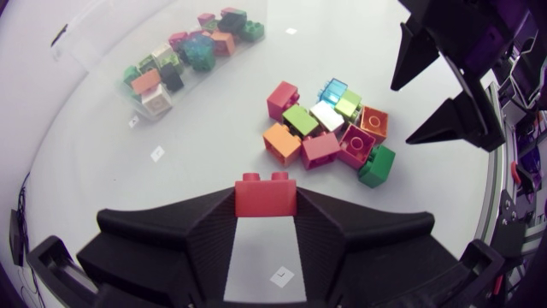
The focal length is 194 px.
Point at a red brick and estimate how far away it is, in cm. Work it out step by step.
Pixel: (266, 196)
Endpoints: (265, 179), (265, 217)
Size in pixels = 217 − 179 = 38 px
Real size ≈ 2.0 cm
Depth = focal length × real size ÷ size in pixels = 194 × 2.0 ÷ 38 = 10.2 cm
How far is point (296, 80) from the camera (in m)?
0.242
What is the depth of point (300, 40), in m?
0.280
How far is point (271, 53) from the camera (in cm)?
27.1
